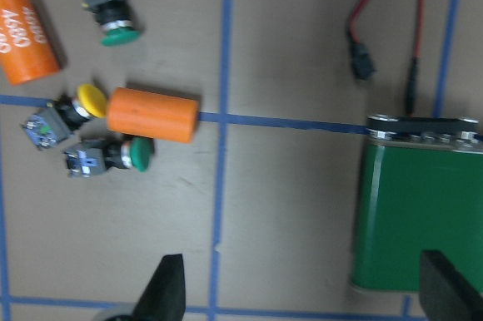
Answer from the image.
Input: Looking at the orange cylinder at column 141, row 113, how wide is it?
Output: Something like 0.043 m.
